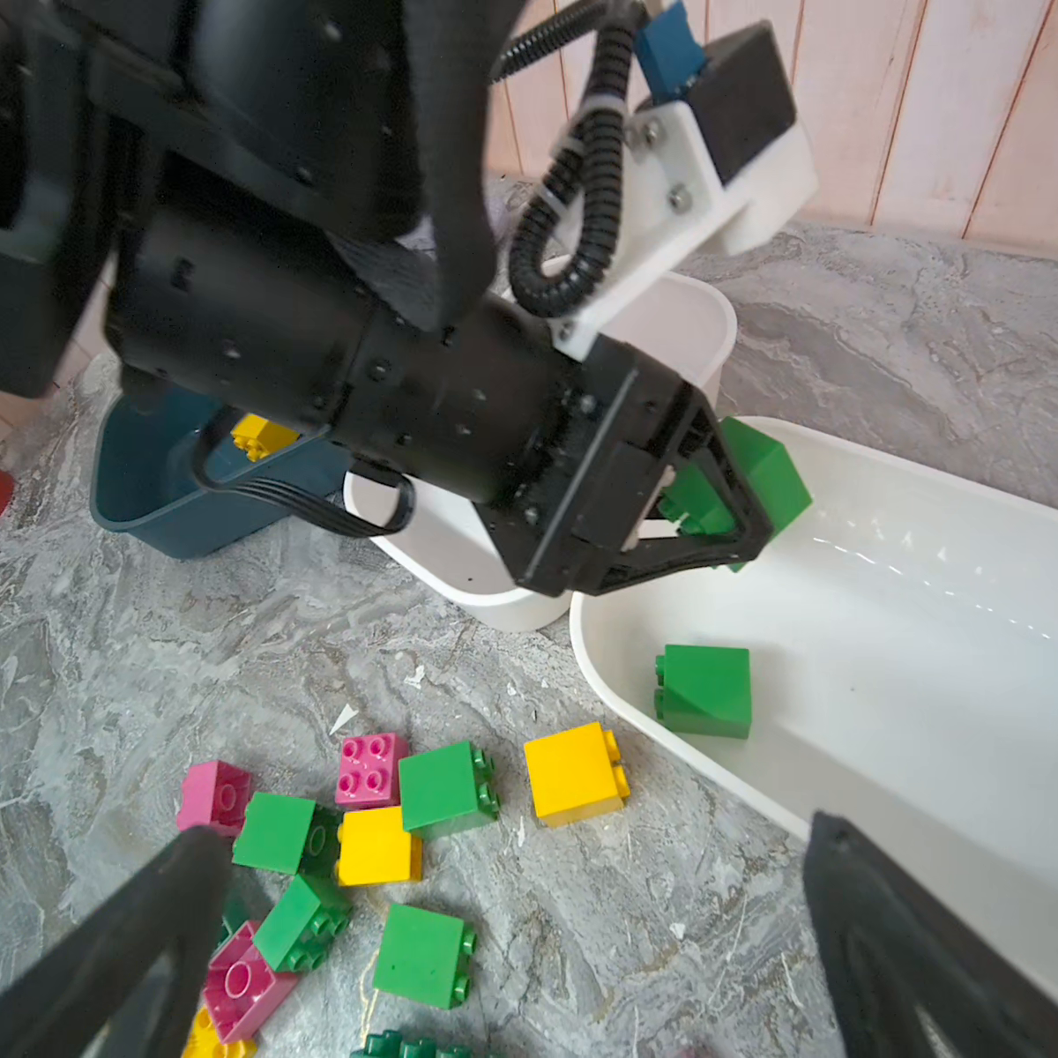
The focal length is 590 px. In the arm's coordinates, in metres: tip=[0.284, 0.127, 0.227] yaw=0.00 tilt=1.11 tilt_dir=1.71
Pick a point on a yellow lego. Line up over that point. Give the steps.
Yellow lego: pixel (578, 784)
Going straight down, the gripper lands at: (628, 925)
Gap right in the picture ≈ -0.014 m
Gap up in the picture ≈ 0.050 m
Picture right, in the arm's axes = (cos(yaw), sin(yaw)) = (cos(0.00), sin(0.00)) = (1.000, 0.000)
Picture up, in the arm's axes = (-sin(yaw), cos(yaw)) = (0.000, 1.000)
Move = gap right × picture right + gap up × picture up = -0.014 × (1.000, 0.000) + 0.050 × (0.000, 1.000) = (-0.014, 0.050) m
New position = tip + move = (0.284, 0.127) + (-0.014, 0.050) = (0.270, 0.177) m
Length of the move = √((-0.014)² + 0.050²) = 0.052 m
Lined up before moving (within 0.02 m)? 0.052 ≥ 0.02, so no
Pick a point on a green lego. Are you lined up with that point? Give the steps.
Green lego: pixel (450, 802)
Going straight down, the gripper lands at: (628, 925)
Gap right in the picture ≈ -0.076 m
Gap up in the picture ≈ 0.046 m
Picture right, in the arm's axes = (cos(yaw), sin(yaw)) = (cos(0.00), sin(0.00)) = (1.000, 0.000)
Picture up, in the arm's axes = (-sin(yaw), cos(yaw)) = (0.000, 1.000)
Move = gap right × picture right + gap up × picture up = -0.076 × (1.000, 0.000) + 0.046 × (0.000, 1.000) = (-0.076, 0.046) m
New position = tip + move = (0.284, 0.127) + (-0.076, 0.046) = (0.208, 0.173) m
Length of the move = √((-0.076)² + 0.046²) = 0.089 m
Lined up (within 0.02 m)? 0.089 ≥ 0.02, so no
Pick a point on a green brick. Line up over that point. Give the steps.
Green brick: pixel (426, 953)
Going straight down, the gripper lands at: (628, 925)
Gap right in the picture ≈ -0.091 m
Gap up in the picture ≈ -0.009 m
Picture right, in the arm's axes = (cos(yaw), sin(yaw)) = (cos(0.00), sin(0.00)) = (1.000, 0.000)
Picture up, in the arm's axes = (-sin(yaw), cos(yaw)) = (0.000, 1.000)
Move = gap right × picture right + gap up × picture up = -0.091 × (1.000, 0.000) + (-0.009) × (0.000, 1.000) = (-0.091, -0.009) m
New position = tip + move = (0.284, 0.127) + (-0.091, -0.009) = (0.193, 0.118) m
Length of the move = √((-0.091)² + (-0.009)²) = 0.091 m
Lined up before moving (within 0.02 m)? 0.091 ≥ 0.02, so no
